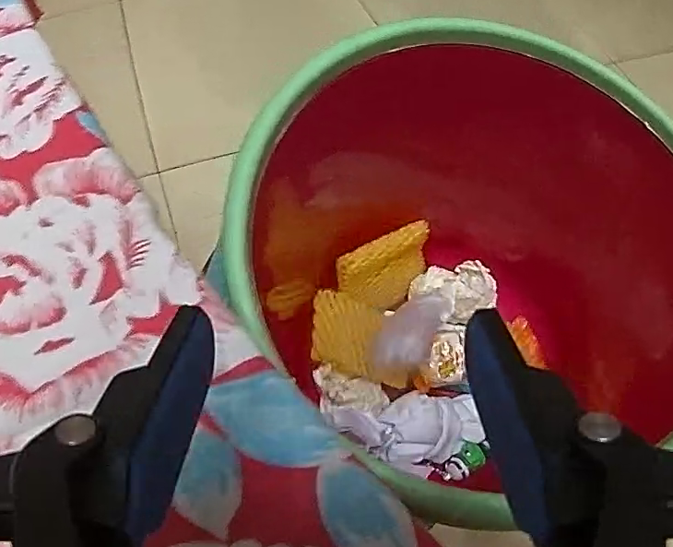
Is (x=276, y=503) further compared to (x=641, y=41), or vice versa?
(x=641, y=41)

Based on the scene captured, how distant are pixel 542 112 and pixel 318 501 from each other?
253 mm

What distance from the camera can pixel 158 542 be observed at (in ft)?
0.453

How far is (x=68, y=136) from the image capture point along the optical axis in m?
0.199

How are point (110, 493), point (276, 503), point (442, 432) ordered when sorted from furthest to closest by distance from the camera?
point (442, 432)
point (276, 503)
point (110, 493)

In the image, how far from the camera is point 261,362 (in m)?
0.166

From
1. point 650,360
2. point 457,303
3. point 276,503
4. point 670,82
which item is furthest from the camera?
point 670,82

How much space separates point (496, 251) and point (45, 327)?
34.9 centimetres

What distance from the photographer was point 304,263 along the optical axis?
0.372 metres

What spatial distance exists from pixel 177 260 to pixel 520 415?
4.89 inches

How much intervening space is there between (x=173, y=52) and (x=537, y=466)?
1.072 m

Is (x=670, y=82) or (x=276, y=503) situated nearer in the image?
(x=276, y=503)

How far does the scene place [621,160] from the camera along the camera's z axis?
0.291m

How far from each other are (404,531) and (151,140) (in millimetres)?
861

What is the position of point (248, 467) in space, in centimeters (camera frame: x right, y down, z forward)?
(-2.4, 5.5, 15.1)

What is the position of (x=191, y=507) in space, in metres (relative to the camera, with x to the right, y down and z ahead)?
(-0.039, 0.066, 0.144)

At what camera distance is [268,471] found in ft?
0.495

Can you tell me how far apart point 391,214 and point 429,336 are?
0.297ft

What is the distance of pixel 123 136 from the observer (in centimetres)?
88.7

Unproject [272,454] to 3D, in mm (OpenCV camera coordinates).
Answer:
(-18, 51, 153)

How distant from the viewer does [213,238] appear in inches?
32.03

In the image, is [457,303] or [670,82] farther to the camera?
[670,82]

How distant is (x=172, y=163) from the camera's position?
0.871 metres
